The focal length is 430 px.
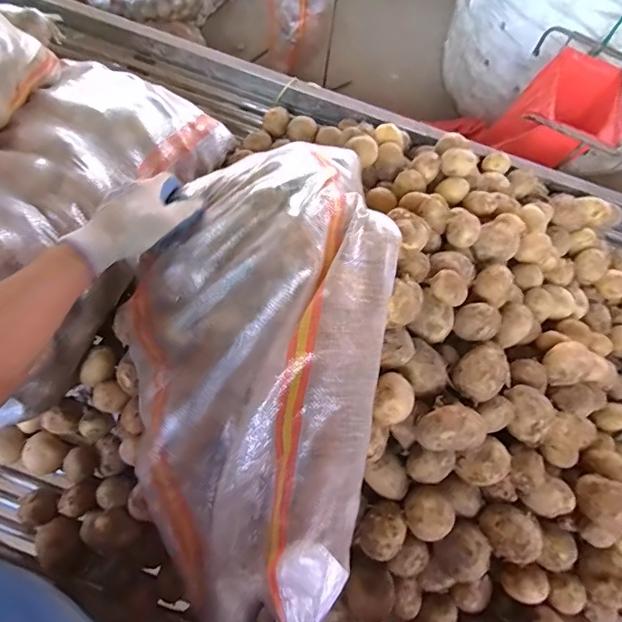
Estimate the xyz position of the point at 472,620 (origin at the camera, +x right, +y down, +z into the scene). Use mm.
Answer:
(222, 430, 613)

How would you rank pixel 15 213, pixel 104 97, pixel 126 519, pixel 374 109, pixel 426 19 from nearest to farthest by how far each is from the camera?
pixel 15 213 < pixel 126 519 < pixel 104 97 < pixel 374 109 < pixel 426 19

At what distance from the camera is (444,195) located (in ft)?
2.501

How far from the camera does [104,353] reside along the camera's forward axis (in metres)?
0.602

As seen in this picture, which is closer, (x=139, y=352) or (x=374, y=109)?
(x=139, y=352)

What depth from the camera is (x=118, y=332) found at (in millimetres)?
627

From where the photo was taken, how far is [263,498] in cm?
45.4

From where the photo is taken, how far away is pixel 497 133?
140.3 centimetres

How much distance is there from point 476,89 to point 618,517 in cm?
164.8

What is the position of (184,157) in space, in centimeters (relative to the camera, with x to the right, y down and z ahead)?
(-21.2, -25.5, 71.4)

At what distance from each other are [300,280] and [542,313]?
0.420m

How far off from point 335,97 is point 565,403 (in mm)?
674

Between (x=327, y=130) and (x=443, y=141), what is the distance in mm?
217

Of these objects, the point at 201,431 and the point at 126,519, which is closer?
the point at 201,431

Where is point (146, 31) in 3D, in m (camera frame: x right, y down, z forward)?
(-0.341, -0.574, 0.880)

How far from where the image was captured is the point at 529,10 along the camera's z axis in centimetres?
152.6

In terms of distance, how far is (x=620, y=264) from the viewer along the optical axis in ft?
2.776

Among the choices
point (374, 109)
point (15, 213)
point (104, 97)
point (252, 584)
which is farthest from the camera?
point (374, 109)

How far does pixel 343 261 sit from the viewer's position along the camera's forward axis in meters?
0.510

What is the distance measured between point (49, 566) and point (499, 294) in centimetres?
71.9

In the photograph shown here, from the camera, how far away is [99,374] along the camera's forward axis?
60.2cm

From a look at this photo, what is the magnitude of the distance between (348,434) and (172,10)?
196.7 centimetres
